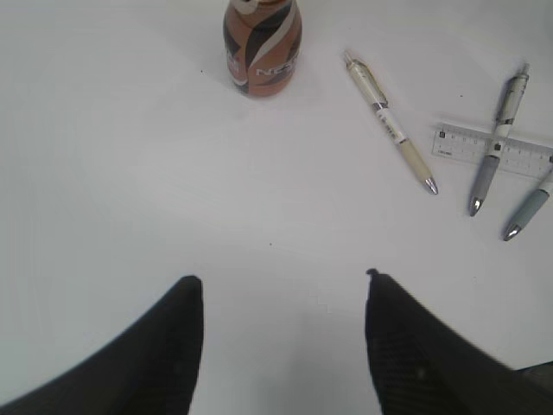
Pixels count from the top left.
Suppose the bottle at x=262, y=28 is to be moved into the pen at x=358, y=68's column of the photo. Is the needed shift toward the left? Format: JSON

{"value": "no"}

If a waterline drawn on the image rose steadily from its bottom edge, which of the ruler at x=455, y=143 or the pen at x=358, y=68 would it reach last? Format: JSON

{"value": "the pen"}

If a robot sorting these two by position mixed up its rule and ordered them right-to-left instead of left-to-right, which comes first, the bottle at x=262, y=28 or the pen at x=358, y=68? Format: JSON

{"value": "the pen"}

